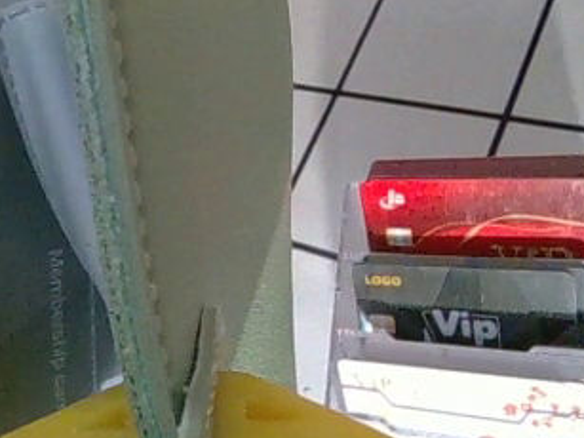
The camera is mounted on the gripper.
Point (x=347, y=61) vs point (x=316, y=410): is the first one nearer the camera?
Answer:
no
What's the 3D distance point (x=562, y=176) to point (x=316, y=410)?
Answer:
I'd say 24.1 centimetres.
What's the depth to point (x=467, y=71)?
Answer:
Depth: 43.4 centimetres.
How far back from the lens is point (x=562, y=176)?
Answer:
30.1 centimetres, roughly.
